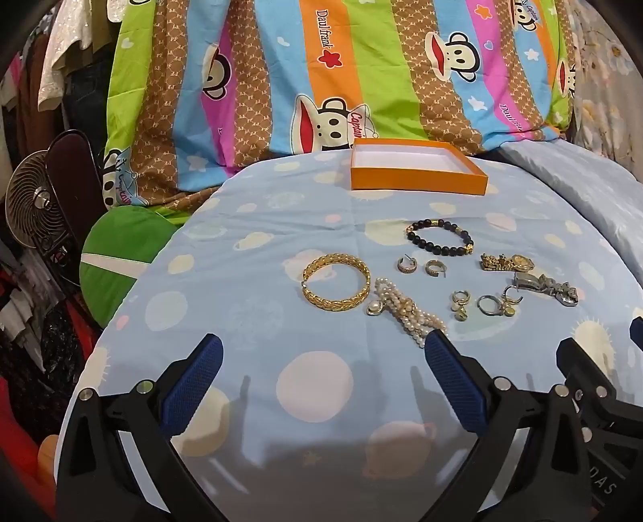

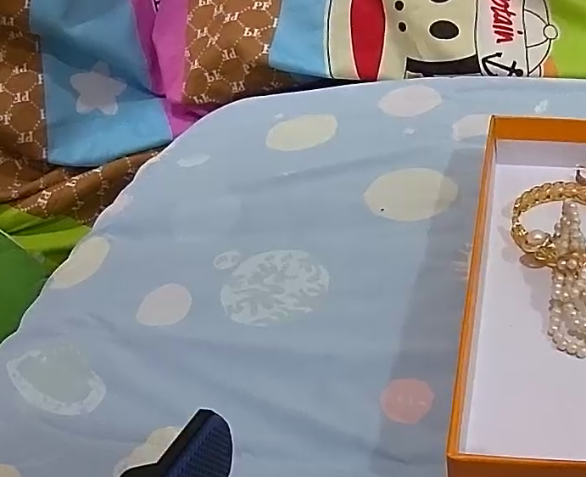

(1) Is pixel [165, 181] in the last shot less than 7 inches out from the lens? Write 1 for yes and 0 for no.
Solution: 0
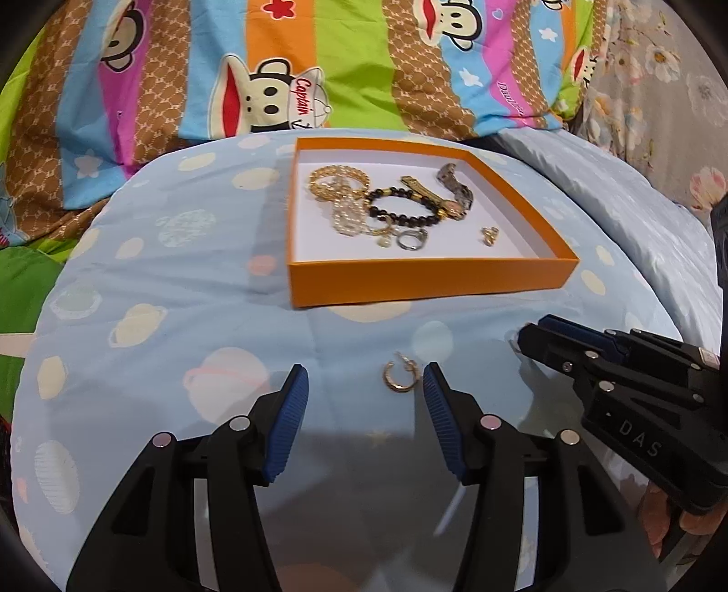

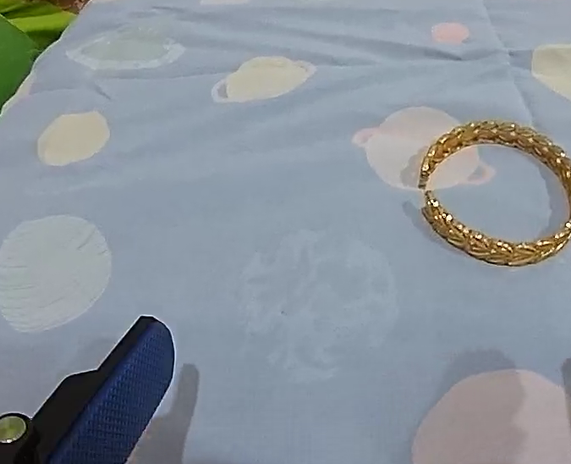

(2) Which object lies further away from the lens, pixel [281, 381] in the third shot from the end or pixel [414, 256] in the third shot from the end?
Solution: pixel [414, 256] in the third shot from the end
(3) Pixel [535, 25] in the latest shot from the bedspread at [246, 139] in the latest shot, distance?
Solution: about 6.1 inches
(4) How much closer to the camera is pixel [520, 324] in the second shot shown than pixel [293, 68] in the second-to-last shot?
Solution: 6.9 inches
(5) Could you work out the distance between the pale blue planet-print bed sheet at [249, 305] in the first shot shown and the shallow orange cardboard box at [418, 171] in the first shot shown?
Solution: about 10.7 inches
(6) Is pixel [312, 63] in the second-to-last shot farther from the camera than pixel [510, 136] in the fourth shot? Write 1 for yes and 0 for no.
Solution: 1
